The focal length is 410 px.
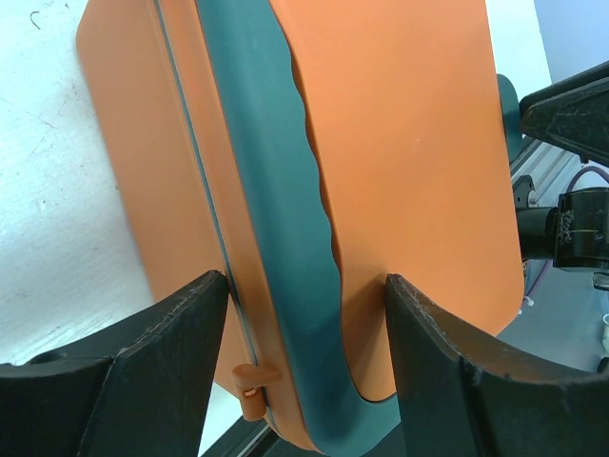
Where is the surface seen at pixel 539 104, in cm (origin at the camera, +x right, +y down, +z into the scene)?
(11.1, -5.9, 19.1)

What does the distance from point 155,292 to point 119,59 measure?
0.418 ft

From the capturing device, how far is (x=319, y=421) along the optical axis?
0.129 meters

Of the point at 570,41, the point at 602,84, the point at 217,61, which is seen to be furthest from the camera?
the point at 570,41

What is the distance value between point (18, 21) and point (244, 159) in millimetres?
180

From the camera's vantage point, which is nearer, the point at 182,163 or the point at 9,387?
the point at 9,387

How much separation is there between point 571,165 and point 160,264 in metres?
0.682

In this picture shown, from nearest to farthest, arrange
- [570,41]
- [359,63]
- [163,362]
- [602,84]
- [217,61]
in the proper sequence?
[163,362] < [217,61] < [359,63] < [602,84] < [570,41]

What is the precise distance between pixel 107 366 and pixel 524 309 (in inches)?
23.02

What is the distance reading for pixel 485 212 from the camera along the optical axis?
0.615ft

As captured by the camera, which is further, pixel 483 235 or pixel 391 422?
pixel 483 235

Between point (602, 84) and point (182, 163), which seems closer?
point (182, 163)

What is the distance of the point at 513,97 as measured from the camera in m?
0.204

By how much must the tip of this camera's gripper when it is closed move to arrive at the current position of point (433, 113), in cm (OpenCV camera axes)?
(5.2, -6.4, 1.3)

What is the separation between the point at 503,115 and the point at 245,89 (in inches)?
5.69

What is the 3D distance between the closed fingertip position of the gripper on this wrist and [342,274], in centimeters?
2.1

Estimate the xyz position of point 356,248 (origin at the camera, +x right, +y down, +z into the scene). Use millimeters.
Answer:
(17, 6, 136)

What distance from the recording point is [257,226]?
0.390 ft

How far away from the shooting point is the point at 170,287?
210 mm

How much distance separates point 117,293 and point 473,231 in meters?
0.194

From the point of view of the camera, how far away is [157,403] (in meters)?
0.088

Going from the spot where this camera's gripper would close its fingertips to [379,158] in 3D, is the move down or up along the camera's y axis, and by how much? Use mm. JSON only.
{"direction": "up", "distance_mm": 43}

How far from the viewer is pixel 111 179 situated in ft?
0.774

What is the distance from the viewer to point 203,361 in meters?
0.119

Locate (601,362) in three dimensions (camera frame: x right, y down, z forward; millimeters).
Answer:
(554, 249, 738)

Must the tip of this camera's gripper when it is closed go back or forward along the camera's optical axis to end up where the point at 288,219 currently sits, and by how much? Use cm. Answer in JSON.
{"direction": "back", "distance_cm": 2.9}

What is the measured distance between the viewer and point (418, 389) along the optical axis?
0.092 meters
